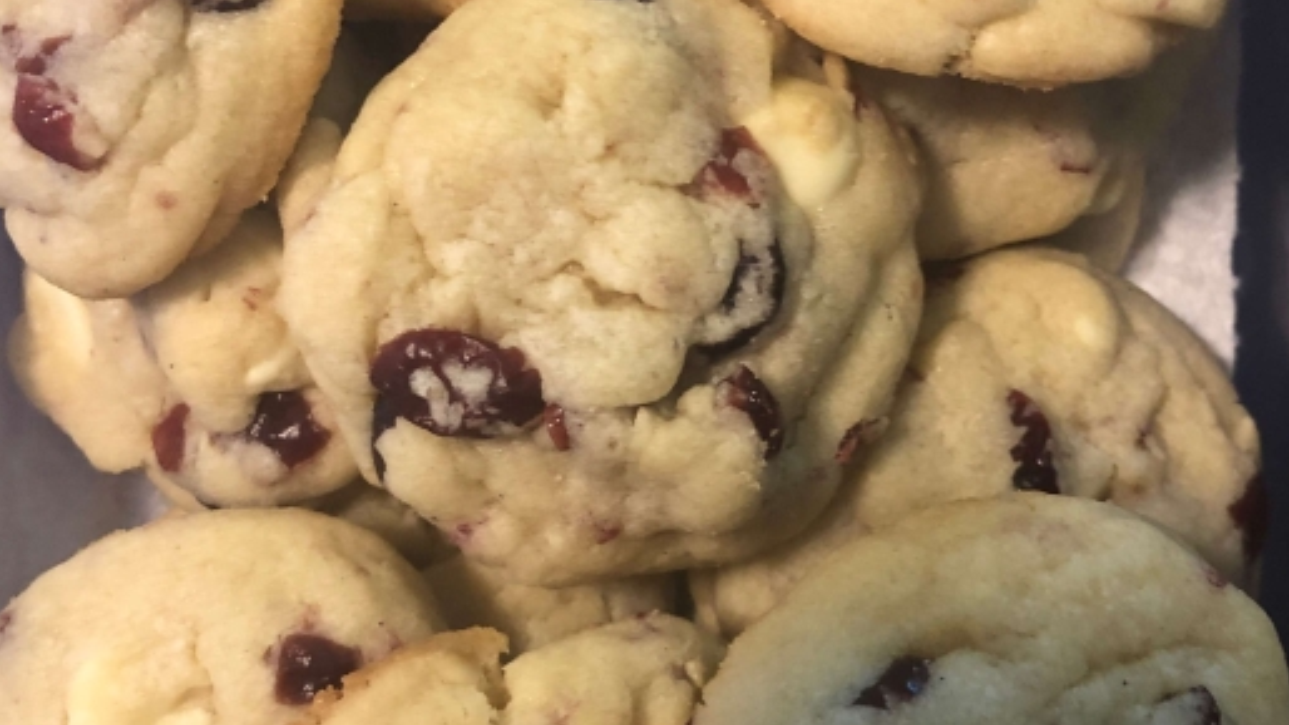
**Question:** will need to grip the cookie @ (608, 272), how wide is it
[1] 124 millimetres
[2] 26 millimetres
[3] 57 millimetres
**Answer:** [3] 57 millimetres

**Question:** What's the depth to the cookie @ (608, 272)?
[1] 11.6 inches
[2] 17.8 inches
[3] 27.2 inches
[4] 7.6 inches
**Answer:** [4] 7.6 inches

